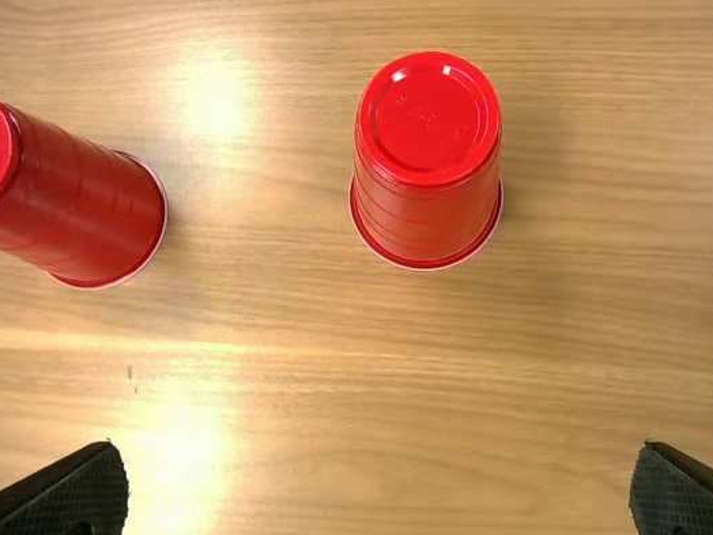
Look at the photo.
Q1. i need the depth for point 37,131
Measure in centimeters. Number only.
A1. 26.7

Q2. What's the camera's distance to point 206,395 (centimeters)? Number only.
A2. 33.4

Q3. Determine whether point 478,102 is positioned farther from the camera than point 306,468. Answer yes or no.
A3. No.

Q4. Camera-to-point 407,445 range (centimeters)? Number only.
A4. 31.5

